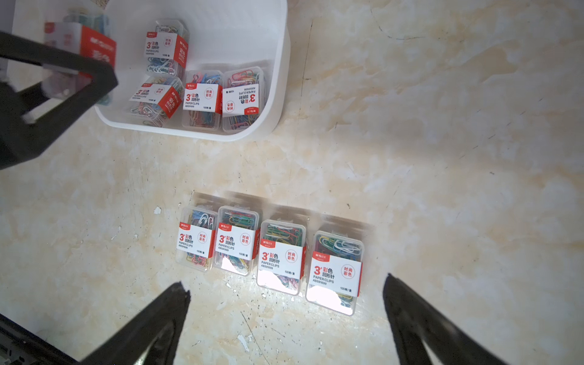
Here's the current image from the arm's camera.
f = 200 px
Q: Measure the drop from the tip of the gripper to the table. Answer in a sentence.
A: The fingertips are 14.8 centimetres off the table.
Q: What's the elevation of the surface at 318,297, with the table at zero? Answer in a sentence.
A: Relative to the table, the height of the surface at 318,297 is 2.4 centimetres.
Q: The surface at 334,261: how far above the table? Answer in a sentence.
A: Relative to the table, the height of the surface at 334,261 is 2.8 centimetres.
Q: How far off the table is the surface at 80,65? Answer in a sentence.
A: Measured up from the table, the surface at 80,65 is at 14.3 centimetres.
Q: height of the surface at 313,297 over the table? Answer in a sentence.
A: The surface at 313,297 is 2.4 centimetres above the table.
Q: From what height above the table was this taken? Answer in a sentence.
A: The camera is 24.2 centimetres above the table.
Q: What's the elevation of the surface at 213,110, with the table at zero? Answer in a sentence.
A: The surface at 213,110 is 2.6 centimetres above the table.
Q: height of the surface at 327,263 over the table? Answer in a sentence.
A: The surface at 327,263 is 2.8 centimetres above the table.
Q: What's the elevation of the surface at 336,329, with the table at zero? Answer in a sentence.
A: The surface at 336,329 is 0.0 centimetres above the table.
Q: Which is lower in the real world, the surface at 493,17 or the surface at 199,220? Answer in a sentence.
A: Of the surface at 493,17 and the surface at 199,220, the surface at 493,17 is lower.
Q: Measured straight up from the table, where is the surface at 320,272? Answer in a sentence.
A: The surface at 320,272 is 2.8 centimetres above the table.
